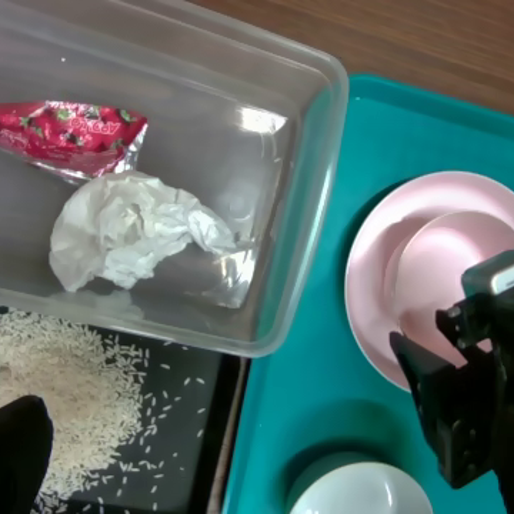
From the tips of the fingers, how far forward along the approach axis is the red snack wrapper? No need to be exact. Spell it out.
ten inches
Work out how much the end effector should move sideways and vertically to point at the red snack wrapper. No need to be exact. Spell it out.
six inches to the left; zero inches up
